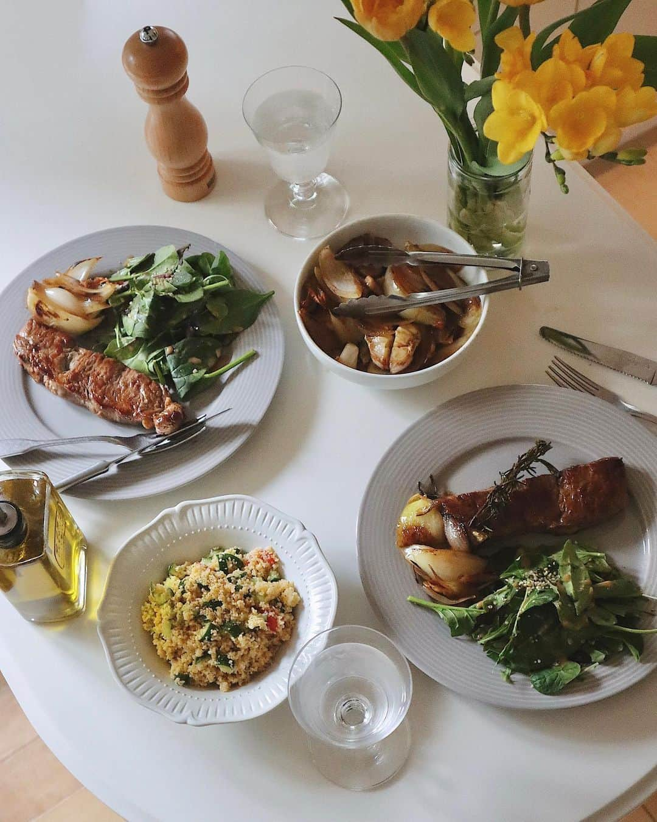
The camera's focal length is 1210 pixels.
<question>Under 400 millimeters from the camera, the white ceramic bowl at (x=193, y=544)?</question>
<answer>no</answer>
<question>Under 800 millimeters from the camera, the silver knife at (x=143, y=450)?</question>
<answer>no</answer>
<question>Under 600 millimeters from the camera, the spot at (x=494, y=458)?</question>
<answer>no</answer>
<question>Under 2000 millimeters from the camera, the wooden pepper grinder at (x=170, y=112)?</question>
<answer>yes</answer>
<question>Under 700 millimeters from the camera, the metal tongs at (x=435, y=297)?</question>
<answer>no</answer>
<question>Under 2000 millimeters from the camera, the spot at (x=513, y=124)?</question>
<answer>yes</answer>
